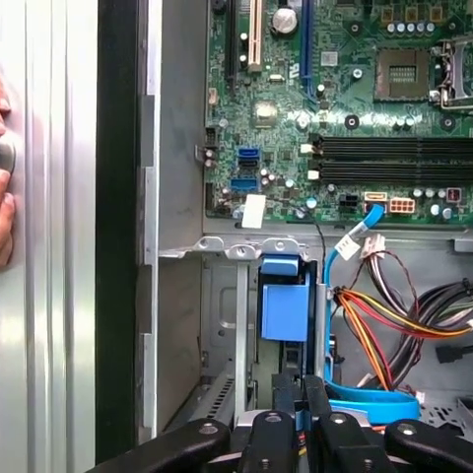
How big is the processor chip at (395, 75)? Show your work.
Physical size ≈ 4.0 cm
Endpoints: (376, 75), (428, 75)
Apparent size = 428 − 376 = 52 px
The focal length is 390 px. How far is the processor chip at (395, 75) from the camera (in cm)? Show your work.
Depth = focal length × physical size ÷ apparent size = 390 × 4.0 ÷ 52 = 30.0 cm
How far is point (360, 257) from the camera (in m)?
0.32
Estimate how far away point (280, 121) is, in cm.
31.8
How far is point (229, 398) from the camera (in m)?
0.28
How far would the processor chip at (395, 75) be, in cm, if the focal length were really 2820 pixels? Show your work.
Depth = focal length × physical size ÷ apparent size = 2820 × 4.0 ÷ 52 = 216.9 cm
